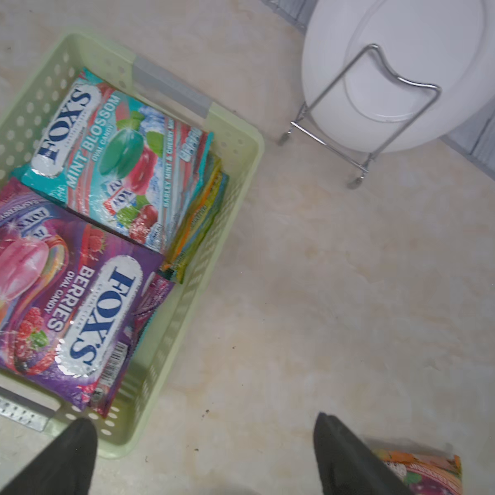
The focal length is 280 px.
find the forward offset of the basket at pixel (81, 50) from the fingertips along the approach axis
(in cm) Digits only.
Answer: 27.2
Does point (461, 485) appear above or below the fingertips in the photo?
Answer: below
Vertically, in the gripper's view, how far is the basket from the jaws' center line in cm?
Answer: up: 14.2
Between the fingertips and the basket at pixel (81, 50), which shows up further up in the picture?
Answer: the basket at pixel (81, 50)
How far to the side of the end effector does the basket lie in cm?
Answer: left: 12.8
